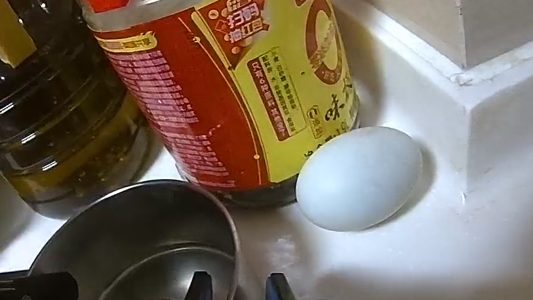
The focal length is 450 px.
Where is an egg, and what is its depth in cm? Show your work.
Location: (366, 171)
Edge pixels: (340, 135), (379, 222)
Span in pixels = √((379 − 340)² + (222 − 135)²) = 95 px
True span ≈ 4.4 cm
Distance from the camera = focal length × true span / span in pixels = 450 × 4.4 / 95 = 20.8 cm
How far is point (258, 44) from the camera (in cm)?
17.4
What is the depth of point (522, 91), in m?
0.169
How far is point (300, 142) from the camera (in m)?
0.209
